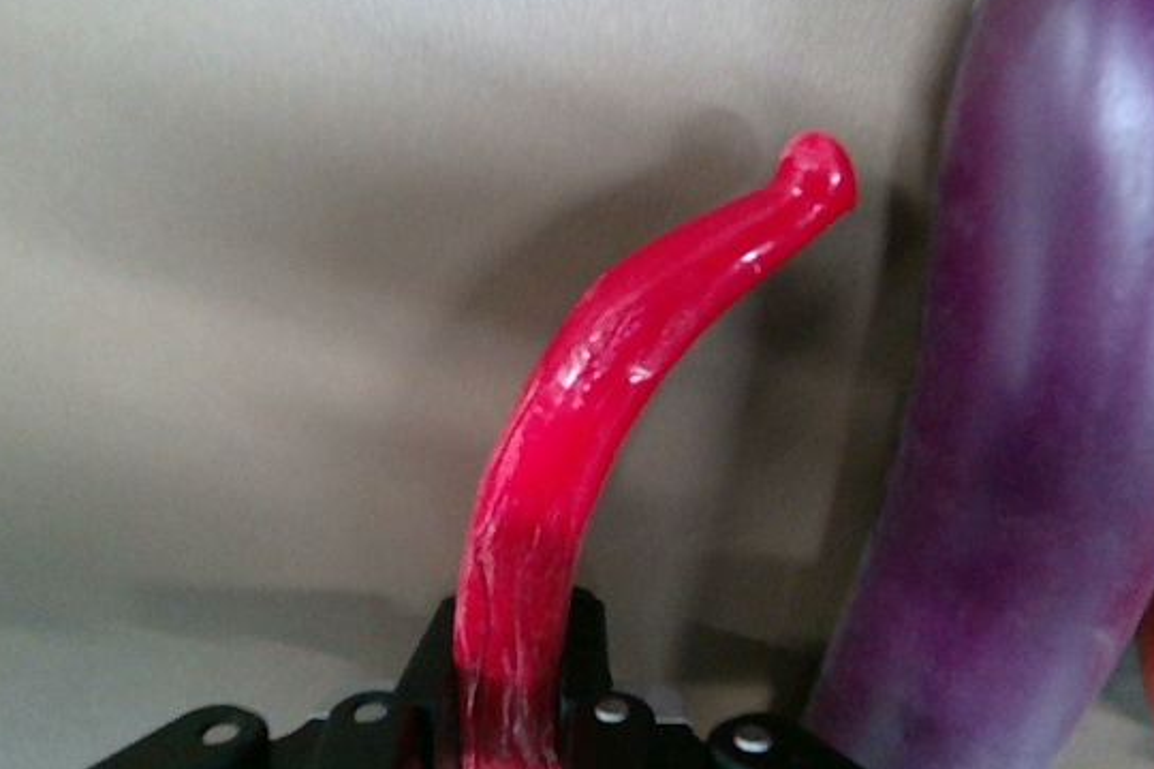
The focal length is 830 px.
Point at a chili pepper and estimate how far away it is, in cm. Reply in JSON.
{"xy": [650, 306], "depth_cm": 11.7}
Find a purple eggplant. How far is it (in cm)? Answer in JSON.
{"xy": [1086, 272], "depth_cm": 10.1}
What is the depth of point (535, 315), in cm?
13.6
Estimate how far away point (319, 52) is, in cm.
12.0
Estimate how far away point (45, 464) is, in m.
0.141
